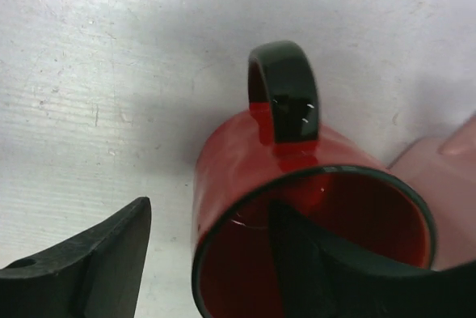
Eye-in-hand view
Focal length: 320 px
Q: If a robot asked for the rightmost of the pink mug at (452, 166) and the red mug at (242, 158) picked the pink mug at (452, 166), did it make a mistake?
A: No.
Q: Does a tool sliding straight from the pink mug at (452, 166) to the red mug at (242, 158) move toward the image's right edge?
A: No.
